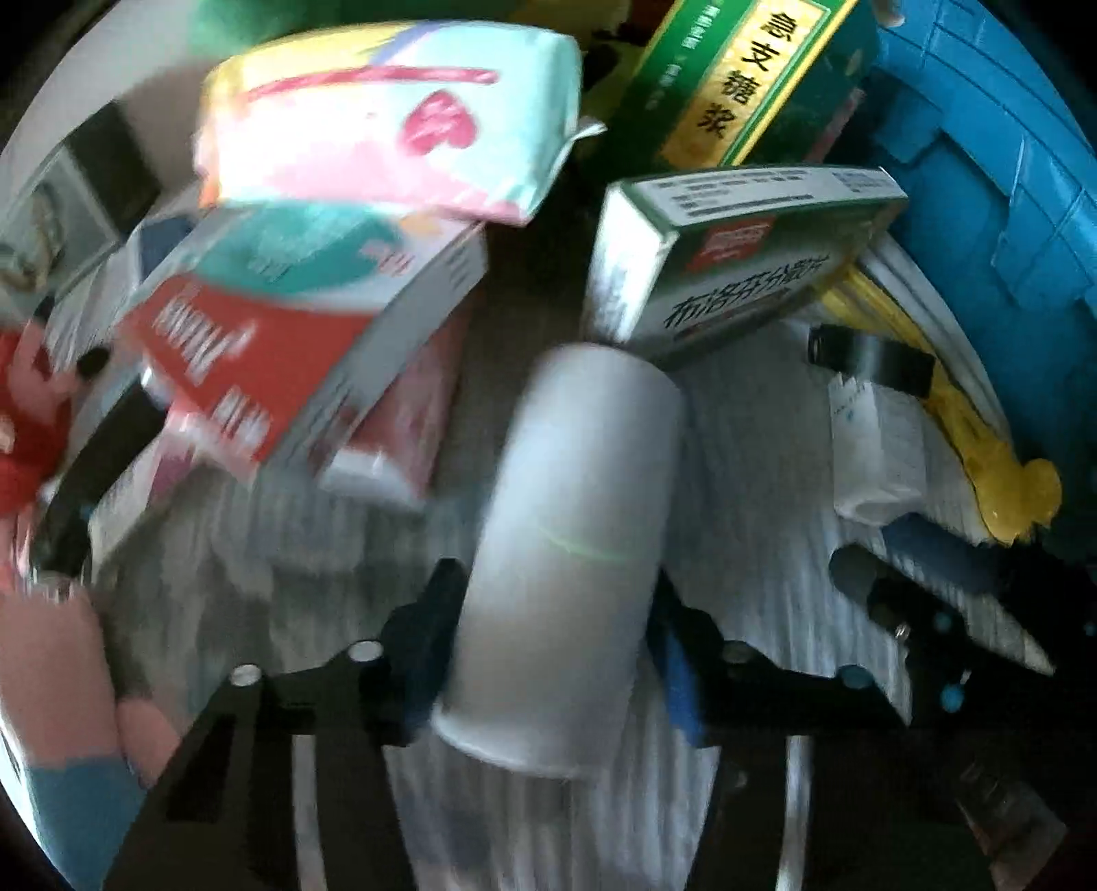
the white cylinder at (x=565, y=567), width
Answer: 0.039 m
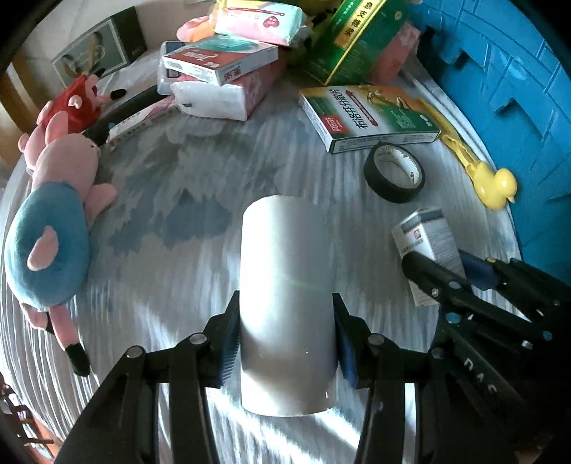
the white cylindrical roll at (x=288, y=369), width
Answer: 0.041 m
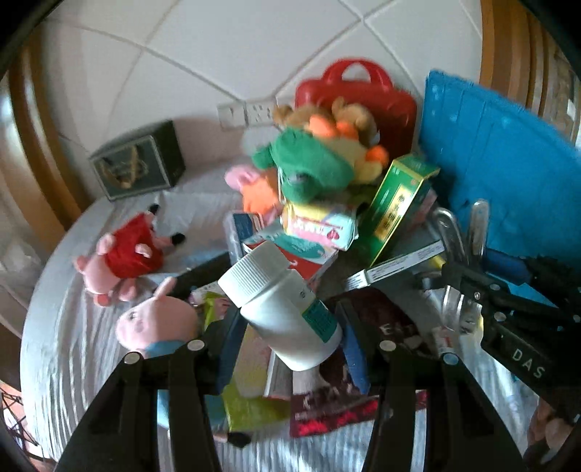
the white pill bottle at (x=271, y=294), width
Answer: 0.031 m
